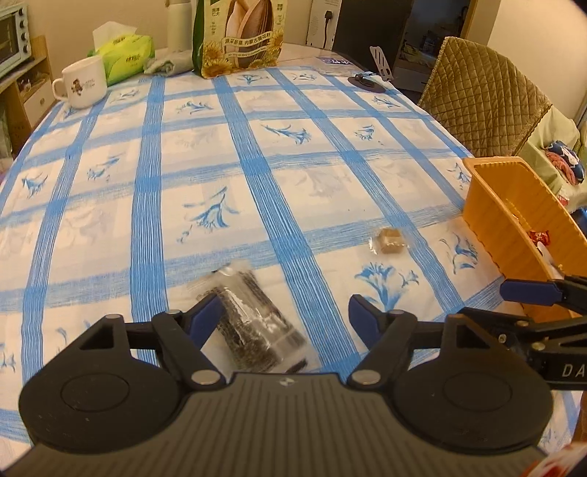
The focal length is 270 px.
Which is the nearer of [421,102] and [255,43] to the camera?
[255,43]

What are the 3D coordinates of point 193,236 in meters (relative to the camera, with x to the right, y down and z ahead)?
(-0.078, 0.004, 0.221)

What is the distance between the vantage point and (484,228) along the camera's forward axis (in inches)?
9.73

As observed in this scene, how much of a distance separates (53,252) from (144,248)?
0.335 feet

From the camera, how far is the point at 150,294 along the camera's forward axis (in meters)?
0.183

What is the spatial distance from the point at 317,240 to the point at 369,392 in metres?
0.182

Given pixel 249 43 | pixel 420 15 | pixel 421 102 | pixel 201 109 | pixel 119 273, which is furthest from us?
pixel 420 15

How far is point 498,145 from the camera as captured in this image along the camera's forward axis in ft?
2.054

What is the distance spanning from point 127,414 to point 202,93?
1.534 ft

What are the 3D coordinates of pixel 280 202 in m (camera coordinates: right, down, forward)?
(-0.005, -0.028, 0.259)

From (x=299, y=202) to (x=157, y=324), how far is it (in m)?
0.196

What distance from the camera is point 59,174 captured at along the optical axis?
25.2 cm

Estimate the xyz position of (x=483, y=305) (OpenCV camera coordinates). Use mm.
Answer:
(192, 72, 208)

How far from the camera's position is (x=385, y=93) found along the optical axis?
20.14 inches

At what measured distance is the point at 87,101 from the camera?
1.157 ft

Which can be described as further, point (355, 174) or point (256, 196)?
point (355, 174)

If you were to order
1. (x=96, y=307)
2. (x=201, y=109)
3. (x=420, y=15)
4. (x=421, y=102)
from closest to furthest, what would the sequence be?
(x=96, y=307)
(x=201, y=109)
(x=421, y=102)
(x=420, y=15)

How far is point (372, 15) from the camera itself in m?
0.744

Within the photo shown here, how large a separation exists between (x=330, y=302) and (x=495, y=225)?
0.653 ft

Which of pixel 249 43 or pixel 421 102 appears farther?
pixel 421 102

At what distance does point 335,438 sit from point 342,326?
0.152 m

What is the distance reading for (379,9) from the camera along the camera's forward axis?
2.372ft

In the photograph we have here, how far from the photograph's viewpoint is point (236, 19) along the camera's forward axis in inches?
15.18
